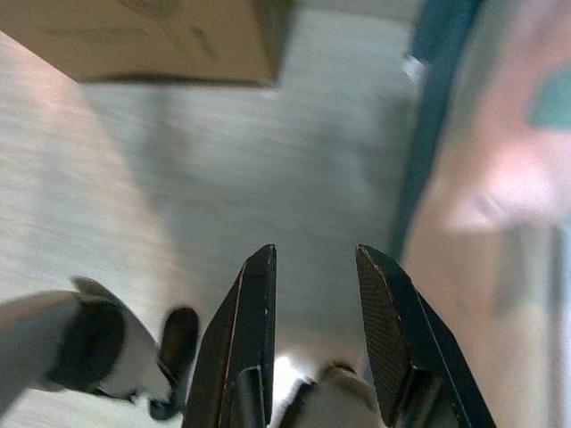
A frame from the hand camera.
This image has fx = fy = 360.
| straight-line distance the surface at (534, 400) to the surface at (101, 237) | 68.7 cm |
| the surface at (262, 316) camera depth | 7.8 cm |
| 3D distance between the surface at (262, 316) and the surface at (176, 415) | 66.3 cm |
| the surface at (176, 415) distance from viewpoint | 61.9 cm |
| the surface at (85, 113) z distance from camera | 75.2 cm |
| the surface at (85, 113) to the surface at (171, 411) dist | 60.7 cm |
